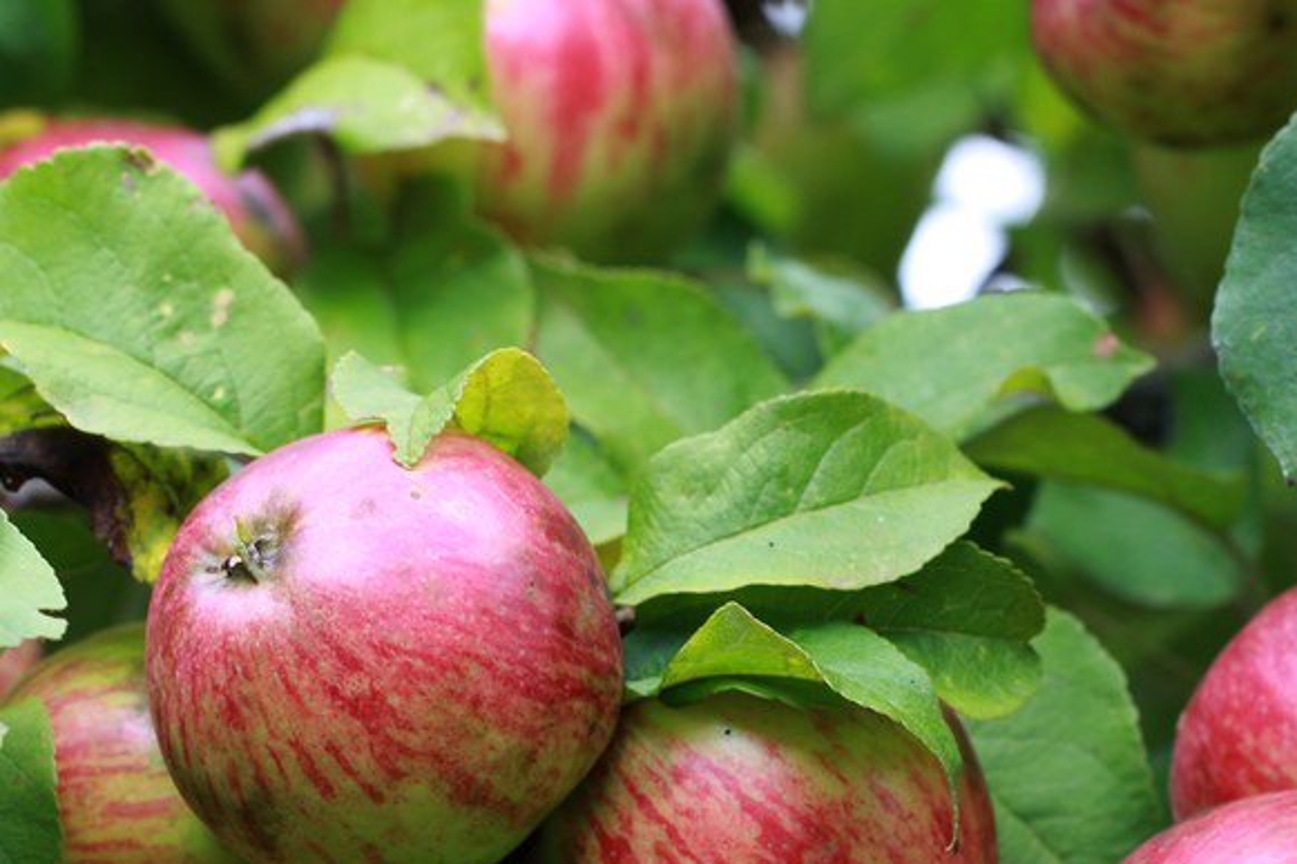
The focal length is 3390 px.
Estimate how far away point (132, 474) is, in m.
0.553
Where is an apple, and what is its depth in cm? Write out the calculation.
Pixel: (380, 661)
Endpoints: (166, 755), (599, 568)
Size in pixels = √((599 − 166)² + (755 − 568)²) = 472 px
True size ≈ 6.9 cm
Distance = focal length × true size ÷ size in pixels = 3390 × 6.9 ÷ 472 = 49.6 cm
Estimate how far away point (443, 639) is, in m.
0.491
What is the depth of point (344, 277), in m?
0.692
